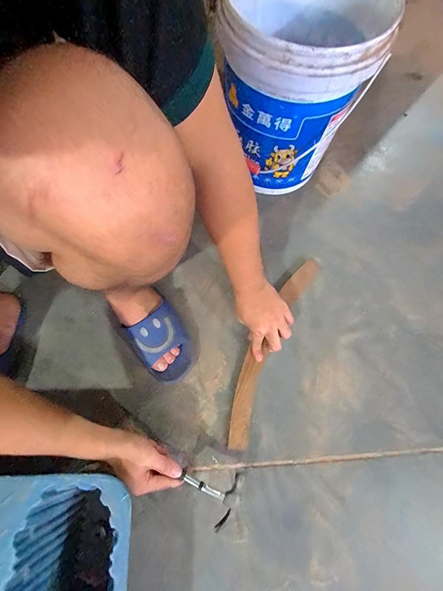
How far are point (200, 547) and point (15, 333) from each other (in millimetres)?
555

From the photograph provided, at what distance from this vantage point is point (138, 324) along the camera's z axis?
1.744 ft

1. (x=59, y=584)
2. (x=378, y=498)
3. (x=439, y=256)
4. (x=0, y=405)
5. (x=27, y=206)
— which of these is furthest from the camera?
(x=439, y=256)

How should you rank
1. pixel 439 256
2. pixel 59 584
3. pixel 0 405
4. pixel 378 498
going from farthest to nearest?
1. pixel 439 256
2. pixel 378 498
3. pixel 59 584
4. pixel 0 405

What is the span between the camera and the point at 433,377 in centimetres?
60.3

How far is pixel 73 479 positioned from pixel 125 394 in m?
0.179

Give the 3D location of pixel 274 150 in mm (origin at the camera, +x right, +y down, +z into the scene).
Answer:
(112, -310, 572)

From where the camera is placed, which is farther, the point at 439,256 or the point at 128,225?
the point at 439,256

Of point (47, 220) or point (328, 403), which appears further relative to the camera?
point (328, 403)

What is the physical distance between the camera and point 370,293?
654mm

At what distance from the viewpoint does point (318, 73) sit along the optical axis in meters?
0.408

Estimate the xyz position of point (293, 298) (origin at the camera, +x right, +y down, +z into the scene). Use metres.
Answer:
(0.173, 0.008, 0.638)

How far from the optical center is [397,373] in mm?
604

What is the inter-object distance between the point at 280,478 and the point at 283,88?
0.711 meters

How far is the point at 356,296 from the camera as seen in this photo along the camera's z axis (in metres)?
0.652

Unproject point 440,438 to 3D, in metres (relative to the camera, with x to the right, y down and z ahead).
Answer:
(0.460, 0.301, 0.561)

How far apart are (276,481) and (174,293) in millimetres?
443

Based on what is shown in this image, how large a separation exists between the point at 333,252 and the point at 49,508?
0.753 m

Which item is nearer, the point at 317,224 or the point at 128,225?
the point at 128,225

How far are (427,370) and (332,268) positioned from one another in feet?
1.027

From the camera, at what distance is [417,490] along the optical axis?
54.4 centimetres

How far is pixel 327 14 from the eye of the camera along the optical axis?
544 mm

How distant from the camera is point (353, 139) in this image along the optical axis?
2.635 feet
